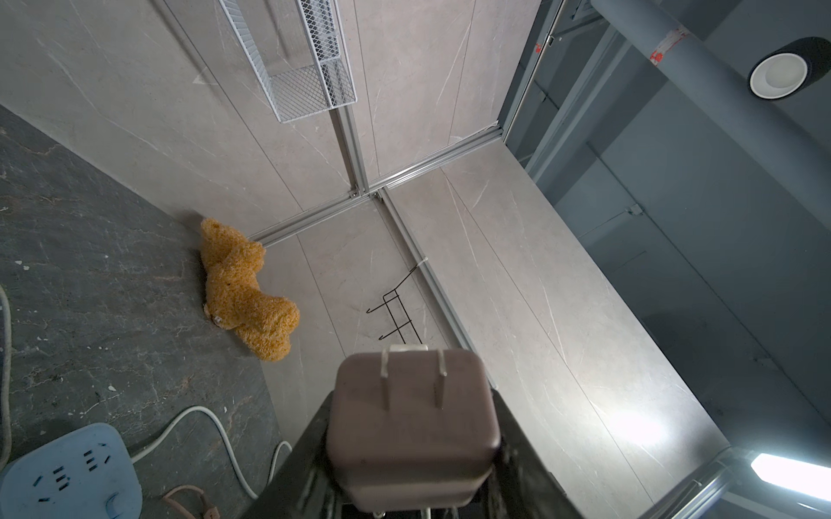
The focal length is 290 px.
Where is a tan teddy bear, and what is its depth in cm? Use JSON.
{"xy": [264, 318], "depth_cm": 53.0}
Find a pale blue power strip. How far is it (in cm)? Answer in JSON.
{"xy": [73, 478], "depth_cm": 23.4}
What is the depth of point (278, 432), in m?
0.63
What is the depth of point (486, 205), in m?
0.92
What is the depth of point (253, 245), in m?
0.58
